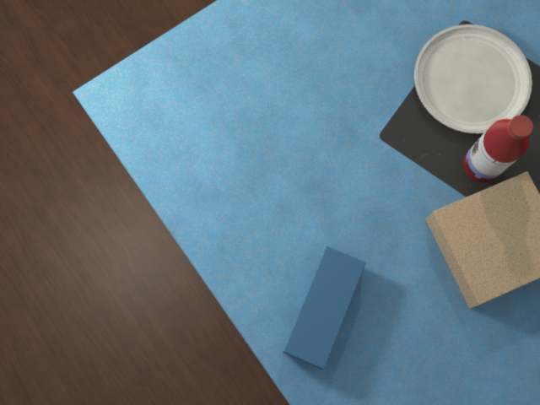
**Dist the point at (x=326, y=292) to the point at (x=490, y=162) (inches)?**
11.8 inches

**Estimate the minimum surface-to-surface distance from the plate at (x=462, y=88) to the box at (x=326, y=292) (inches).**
10.2 inches

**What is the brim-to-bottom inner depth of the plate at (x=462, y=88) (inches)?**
0.5 inches

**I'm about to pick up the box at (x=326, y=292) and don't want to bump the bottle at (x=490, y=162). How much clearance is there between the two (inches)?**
8.8 inches

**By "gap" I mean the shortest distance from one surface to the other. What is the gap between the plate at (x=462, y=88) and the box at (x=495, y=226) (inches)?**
3.2 inches

